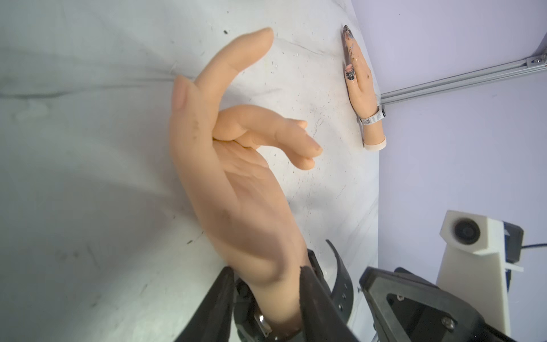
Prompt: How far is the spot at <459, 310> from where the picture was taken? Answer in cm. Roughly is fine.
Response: around 14cm

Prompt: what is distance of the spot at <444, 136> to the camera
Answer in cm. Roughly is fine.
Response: around 61cm

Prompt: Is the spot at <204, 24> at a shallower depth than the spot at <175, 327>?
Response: no

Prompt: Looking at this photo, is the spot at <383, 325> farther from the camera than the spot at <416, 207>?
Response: no

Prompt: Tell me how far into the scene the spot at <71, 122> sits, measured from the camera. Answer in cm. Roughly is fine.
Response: around 8cm

